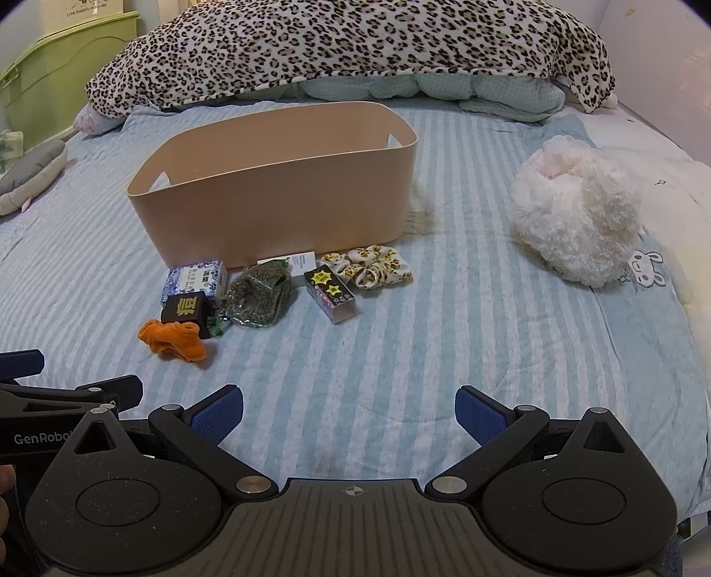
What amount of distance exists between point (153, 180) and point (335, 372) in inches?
11.87

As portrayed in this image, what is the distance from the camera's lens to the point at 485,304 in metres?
0.30

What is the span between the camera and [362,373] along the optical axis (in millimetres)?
262

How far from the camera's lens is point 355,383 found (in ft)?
0.84

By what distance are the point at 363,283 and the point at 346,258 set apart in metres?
0.03

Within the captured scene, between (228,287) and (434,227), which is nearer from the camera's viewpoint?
(228,287)

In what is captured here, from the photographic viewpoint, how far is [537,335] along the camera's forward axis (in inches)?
10.91

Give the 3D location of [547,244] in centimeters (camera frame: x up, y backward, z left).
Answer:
(7.0, -30.2, -20.1)

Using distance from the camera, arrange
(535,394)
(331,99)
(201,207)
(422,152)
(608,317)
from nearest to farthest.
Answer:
(535,394), (201,207), (608,317), (422,152), (331,99)

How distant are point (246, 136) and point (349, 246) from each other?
23.0cm

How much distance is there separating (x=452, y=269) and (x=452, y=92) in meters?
0.64

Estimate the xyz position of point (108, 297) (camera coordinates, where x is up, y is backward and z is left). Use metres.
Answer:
(0.017, -0.313, 0.292)

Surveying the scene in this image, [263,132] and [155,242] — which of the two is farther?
[263,132]

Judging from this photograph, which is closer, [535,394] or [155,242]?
[535,394]

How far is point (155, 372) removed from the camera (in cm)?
26.0

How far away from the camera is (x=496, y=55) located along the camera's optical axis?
52.7 cm

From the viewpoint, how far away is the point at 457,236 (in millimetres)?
360

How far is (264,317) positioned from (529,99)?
793 mm

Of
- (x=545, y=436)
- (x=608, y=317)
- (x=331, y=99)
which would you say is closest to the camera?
(x=545, y=436)

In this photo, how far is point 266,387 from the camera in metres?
0.26

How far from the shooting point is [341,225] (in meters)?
0.32

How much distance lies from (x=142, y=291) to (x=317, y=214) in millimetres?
216

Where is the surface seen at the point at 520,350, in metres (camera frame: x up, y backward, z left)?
(-0.035, -0.268, -0.147)
